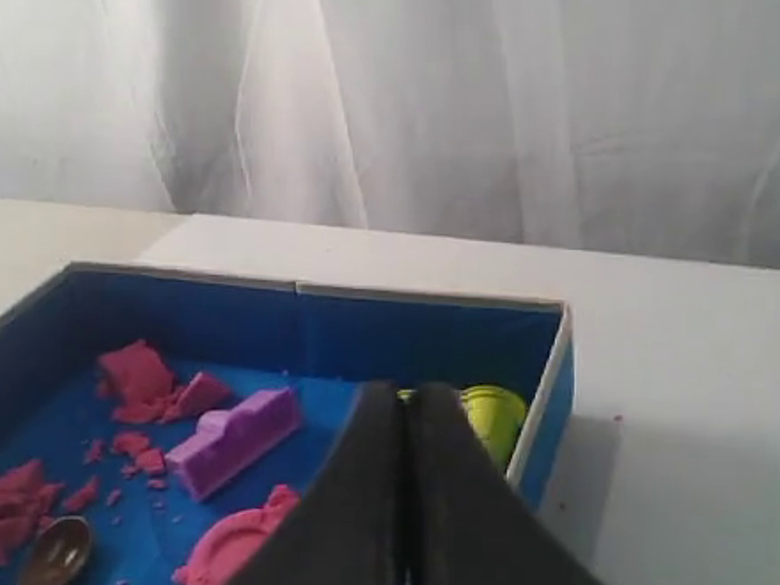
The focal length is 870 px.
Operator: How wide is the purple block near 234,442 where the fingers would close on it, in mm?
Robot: Side to side, the width of the purple block near 234,442 is about 45 millimeters.
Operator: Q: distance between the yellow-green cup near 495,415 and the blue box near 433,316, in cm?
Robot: The actual distance between the yellow-green cup near 495,415 and the blue box near 433,316 is close to 9.0 centimeters.
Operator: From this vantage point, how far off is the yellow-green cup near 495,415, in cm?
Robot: The estimated depth of the yellow-green cup near 495,415 from the camera is 56.9 centimeters.
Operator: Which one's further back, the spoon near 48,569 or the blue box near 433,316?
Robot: Of the spoon near 48,569 and the blue box near 433,316, the more remote from the camera is the blue box.
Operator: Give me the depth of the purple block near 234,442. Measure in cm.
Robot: The range from the camera to the purple block near 234,442 is 58.4 centimeters.
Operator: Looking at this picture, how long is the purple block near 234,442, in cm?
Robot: The span of the purple block near 234,442 along its longest direction is 9.9 centimeters.
